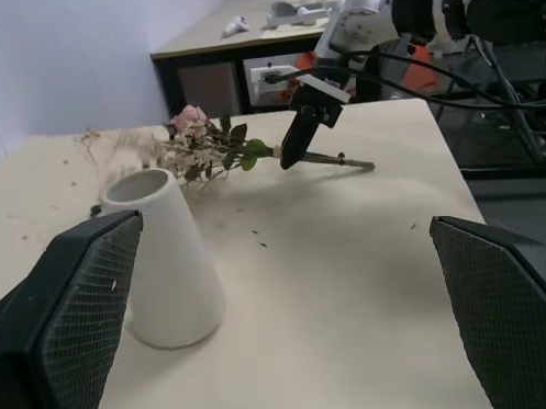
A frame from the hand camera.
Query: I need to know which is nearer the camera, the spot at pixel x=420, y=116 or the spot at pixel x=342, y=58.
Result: The spot at pixel x=342, y=58.
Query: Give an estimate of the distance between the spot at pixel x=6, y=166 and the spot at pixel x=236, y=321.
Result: 62 cm.
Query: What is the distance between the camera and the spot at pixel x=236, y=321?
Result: 36 cm.
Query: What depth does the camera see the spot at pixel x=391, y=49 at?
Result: 45 cm.
